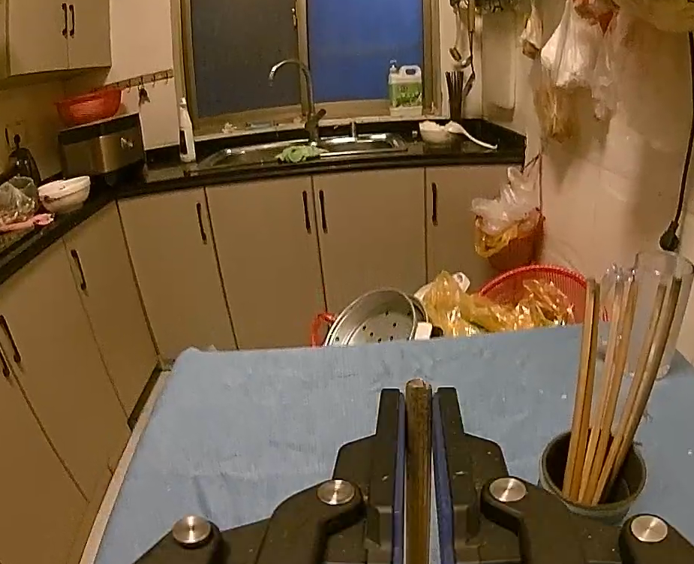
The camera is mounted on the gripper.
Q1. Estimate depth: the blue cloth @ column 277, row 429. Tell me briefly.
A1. The camera is 48.4 cm from the blue cloth @ column 277, row 429.

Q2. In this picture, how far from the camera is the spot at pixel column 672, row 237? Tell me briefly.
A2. Somewhere near 64.0 cm.

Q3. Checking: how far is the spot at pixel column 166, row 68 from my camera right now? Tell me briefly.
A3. Approximately 178.7 cm.

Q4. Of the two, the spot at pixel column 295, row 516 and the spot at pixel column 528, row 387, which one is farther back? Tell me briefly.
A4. The spot at pixel column 528, row 387.

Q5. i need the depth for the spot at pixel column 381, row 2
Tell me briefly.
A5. 175.0 cm.

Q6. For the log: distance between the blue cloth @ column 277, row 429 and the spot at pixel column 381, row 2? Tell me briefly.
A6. ~188.0 cm

